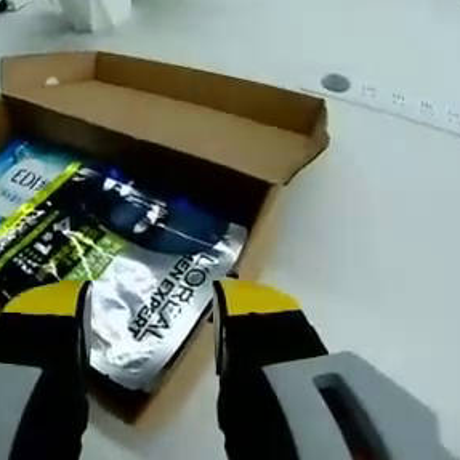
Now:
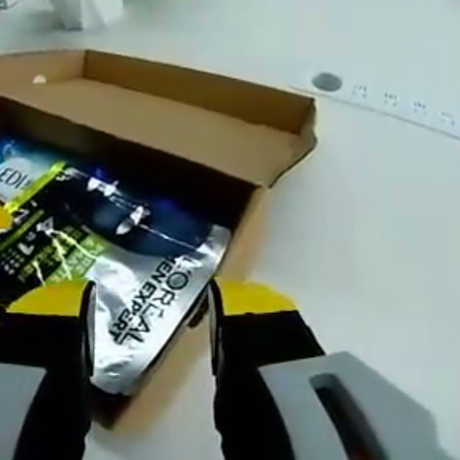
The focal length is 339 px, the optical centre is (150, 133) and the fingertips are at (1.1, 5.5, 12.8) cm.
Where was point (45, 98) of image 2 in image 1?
[59, 99]
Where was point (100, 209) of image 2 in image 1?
[116, 208]
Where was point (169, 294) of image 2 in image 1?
[187, 290]
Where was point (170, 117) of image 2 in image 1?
[183, 118]
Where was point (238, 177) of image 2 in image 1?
[253, 175]
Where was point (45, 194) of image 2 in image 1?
[61, 195]
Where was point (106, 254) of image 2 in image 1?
[124, 252]
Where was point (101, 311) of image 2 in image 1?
[120, 308]
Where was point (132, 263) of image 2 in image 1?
[149, 261]
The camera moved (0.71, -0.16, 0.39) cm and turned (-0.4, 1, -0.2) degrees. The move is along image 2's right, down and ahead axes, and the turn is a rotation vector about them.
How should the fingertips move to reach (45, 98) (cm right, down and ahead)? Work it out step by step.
Same point in image 1: (59, 99)
Lens distortion: small
With the camera's turn undone = (59, 99) rotated by (0.4, -1, 0.2) degrees = (53, 96)
Disparity in x = 53 − 45 = 8 px, too small to triangulate
Depth by eye ≈ 33.7 cm
Right of the camera ≈ -10.9 cm
Down from the camera ≈ -3.6 cm
From the fingertips = (right, down, depth) − fingertips = (-10.9, -3.6, 33.7) − (1.1, 5.5, 12.8) = (-12.0, -9.1, 20.9) cm
Between the fingers? no
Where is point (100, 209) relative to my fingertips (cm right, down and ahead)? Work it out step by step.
Same point in image 1: (116, 208)
Lens distortion: too large to triangulate
Depth by eye ≈ 23.2 cm
Right of the camera ≈ -3.6 cm
Down from the camera ≈ 5.3 cm
From the fingertips = (right, down, depth) − fingertips = (-3.6, 5.3, 23.2) − (1.1, 5.5, 12.8) = (-4.7, -0.2, 10.4) cm
Between the fingers? no
